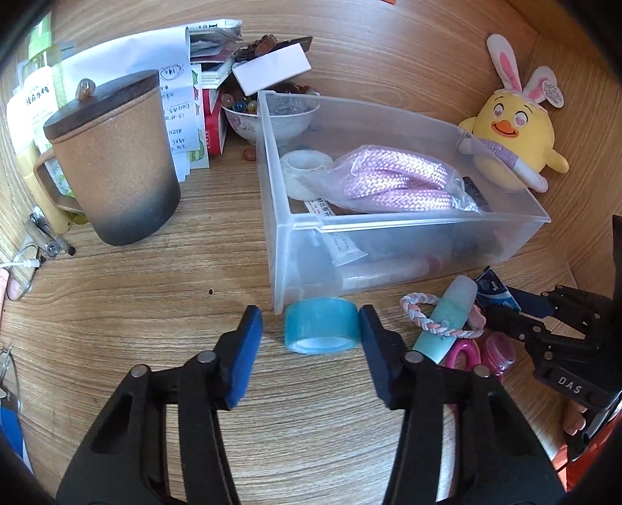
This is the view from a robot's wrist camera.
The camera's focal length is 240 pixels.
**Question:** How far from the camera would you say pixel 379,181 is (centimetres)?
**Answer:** Approx. 9.7 centimetres

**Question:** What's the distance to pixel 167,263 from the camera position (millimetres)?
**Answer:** Approx. 147 millimetres

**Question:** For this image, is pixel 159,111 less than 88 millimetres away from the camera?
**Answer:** No

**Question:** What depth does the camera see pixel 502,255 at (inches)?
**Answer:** Approx. 7.0 inches

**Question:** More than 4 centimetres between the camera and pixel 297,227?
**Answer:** Yes

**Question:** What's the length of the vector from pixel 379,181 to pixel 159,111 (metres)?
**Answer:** Approx. 0.143 metres

